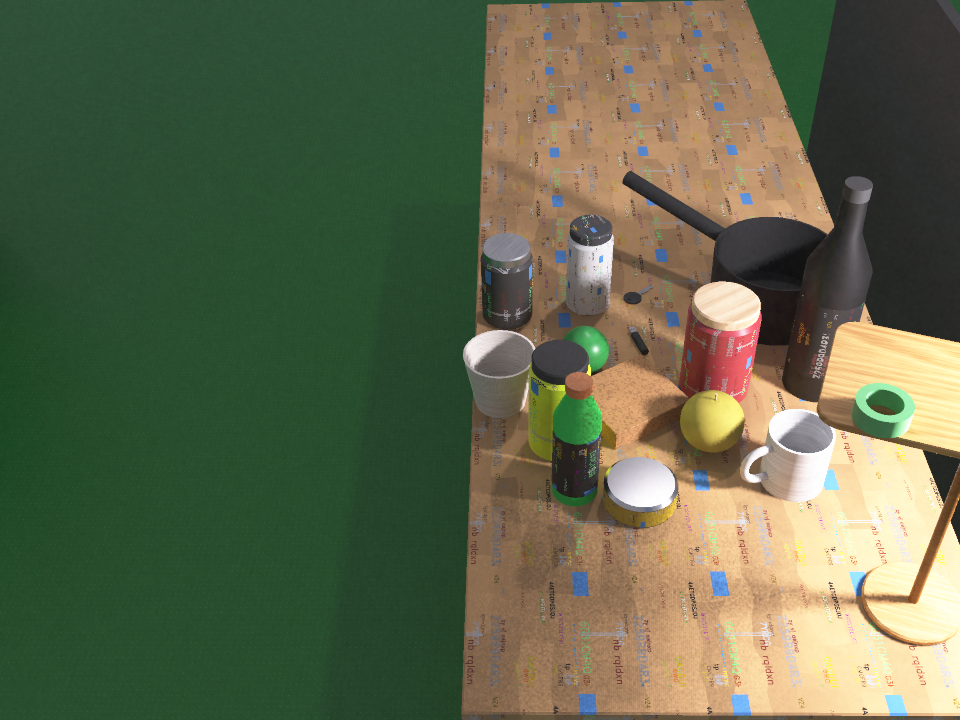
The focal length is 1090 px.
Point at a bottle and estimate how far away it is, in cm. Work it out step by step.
Pixel: (829, 293)
Edge pixels: (802, 281), (865, 296)
Size in the image = sqrt((865 - 802)^2 + (296 - 281)^2) = 65 px
Actual size ≈ 7.4 cm
Distance = focal length * actual size / size in the image = 1090 * 7.4 / 65 = 124.1 cm
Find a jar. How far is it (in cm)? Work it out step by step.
Pixel: (507, 281)
Edge pixels: (481, 281), (532, 281)
Size in the image = 532 - 481 = 51 px
Actual size ≈ 6.8 cm
Distance = focal length * actual size / size in the image = 1090 * 6.8 / 51 = 145.3 cm
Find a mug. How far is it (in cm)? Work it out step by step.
Pixel: (787, 465)
Edge pixels: (766, 439), (826, 471)
Size in the image = sqrt((826 - 766)^2 + (471 - 439)^2) = 68 px
Actual size ≈ 7.6 cm
Distance = focal length * actual size / size in the image = 1090 * 7.6 / 68 = 121.8 cm
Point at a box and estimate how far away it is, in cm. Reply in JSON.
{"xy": [635, 401], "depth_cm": 135.5}
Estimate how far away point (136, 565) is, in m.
2.275
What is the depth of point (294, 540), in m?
2.313
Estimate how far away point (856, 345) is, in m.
1.015
